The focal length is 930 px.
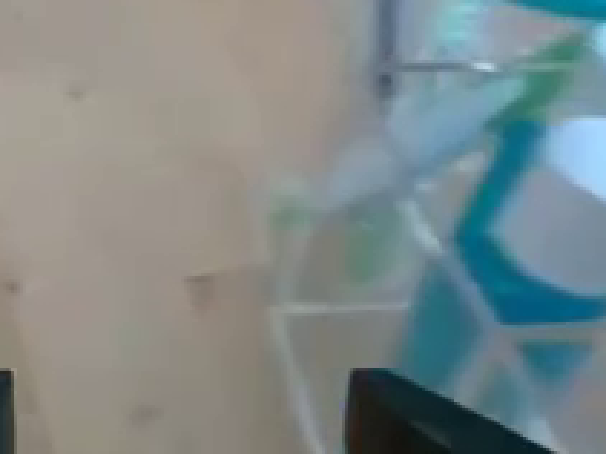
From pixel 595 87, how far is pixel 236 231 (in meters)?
0.11

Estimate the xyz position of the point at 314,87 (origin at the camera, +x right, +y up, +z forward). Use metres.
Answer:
(0.002, 0.047, 0.323)

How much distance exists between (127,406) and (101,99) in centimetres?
11.7

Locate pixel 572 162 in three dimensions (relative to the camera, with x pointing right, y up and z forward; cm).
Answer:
(4.0, 1.0, 15.7)

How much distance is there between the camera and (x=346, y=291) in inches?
10.18

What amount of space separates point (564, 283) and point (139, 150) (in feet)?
0.50

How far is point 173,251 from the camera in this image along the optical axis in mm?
254

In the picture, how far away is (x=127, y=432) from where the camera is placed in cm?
21.0

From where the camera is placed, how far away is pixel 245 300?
0.25 meters

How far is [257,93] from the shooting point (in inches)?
12.38

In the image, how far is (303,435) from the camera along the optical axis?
0.22 meters

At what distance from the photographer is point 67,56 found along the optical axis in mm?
306

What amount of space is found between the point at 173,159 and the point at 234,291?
2.11 inches

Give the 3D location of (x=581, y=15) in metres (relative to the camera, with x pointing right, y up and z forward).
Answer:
(0.052, 0.041, 0.197)

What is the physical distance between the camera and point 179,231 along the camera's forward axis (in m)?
0.26

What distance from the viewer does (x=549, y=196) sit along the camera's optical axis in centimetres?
15.6
